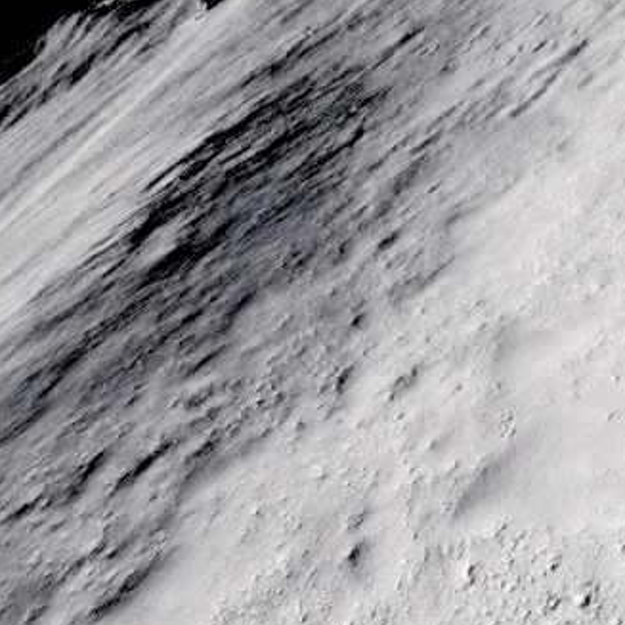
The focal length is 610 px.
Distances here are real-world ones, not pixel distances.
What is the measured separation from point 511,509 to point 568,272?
130 inches

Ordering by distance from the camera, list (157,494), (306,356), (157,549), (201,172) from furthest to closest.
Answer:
(201,172) > (306,356) > (157,494) > (157,549)

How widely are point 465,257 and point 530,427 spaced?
3891 mm

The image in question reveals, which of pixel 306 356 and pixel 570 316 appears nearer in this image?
pixel 570 316

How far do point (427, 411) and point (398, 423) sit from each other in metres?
0.34

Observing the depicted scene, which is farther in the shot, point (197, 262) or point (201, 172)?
point (201, 172)

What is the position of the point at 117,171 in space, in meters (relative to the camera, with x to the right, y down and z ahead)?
(-9.28, -6.78, 27.69)

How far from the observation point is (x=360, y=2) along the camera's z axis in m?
32.6

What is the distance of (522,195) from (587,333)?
13.4 ft

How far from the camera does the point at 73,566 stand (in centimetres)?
763

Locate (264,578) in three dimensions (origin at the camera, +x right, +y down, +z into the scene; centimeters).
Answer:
(-49, 248, 606)

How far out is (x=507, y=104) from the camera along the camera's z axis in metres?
13.6

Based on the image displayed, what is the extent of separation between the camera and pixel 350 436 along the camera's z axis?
7.20 m

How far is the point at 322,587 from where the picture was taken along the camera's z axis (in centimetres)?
565

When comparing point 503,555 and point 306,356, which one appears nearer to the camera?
point 503,555

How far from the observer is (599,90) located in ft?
38.3

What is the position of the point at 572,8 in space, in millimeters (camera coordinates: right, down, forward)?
(6884, -8192, 16322)

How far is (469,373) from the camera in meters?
6.93

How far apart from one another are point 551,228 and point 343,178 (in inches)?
282

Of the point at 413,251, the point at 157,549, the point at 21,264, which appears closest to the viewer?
the point at 157,549

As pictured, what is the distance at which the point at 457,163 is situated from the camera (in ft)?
40.5

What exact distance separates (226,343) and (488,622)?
269 inches

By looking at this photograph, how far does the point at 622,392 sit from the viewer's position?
5.53 metres
